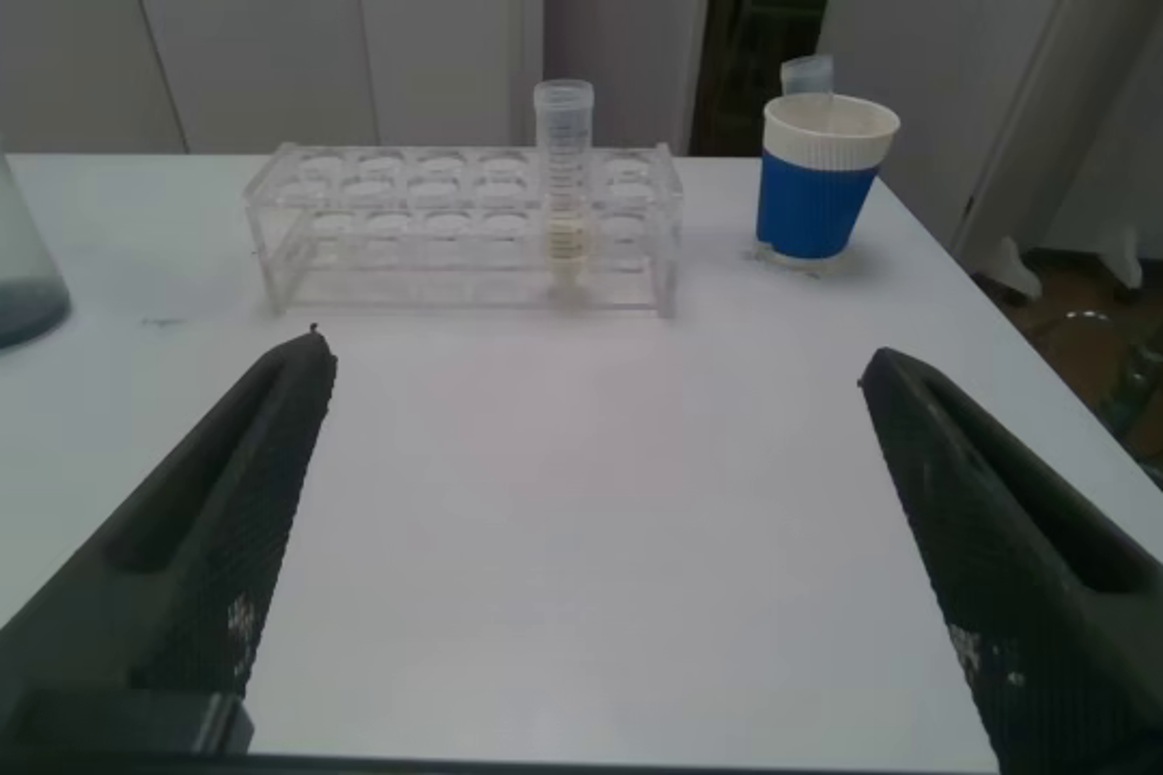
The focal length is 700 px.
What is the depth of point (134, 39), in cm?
127.3
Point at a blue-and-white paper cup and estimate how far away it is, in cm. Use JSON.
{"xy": [825, 125], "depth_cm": 43.5}
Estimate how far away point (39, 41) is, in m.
1.200
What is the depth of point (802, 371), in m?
0.371
